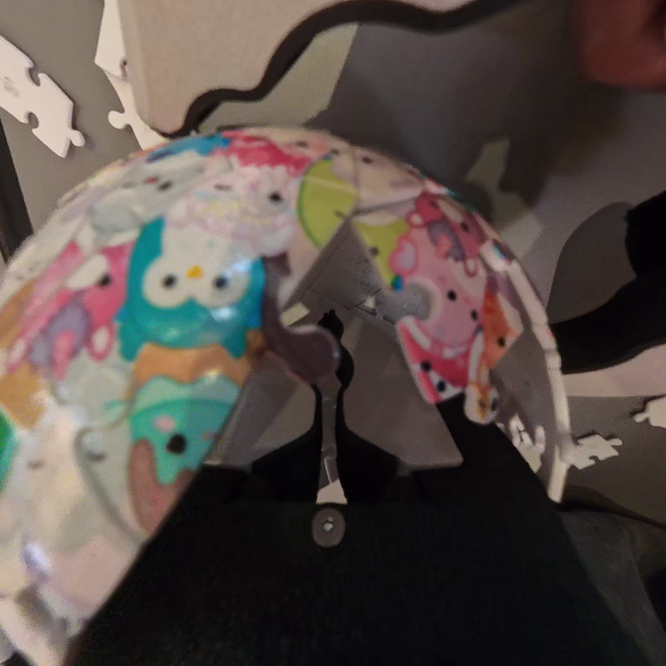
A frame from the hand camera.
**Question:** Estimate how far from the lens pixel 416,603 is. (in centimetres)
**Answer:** It's roughly 4.1 centimetres from the lens.

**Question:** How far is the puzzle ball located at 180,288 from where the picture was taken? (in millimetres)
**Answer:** It's about 26 millimetres away.

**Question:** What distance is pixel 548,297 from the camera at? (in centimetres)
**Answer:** Roughly 13.5 centimetres.

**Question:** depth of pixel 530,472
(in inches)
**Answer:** It's about 2.4 inches away.

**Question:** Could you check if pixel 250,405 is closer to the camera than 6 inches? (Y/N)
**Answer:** Y

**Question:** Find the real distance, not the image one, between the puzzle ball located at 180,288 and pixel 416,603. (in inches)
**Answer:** I get 2.1 inches.

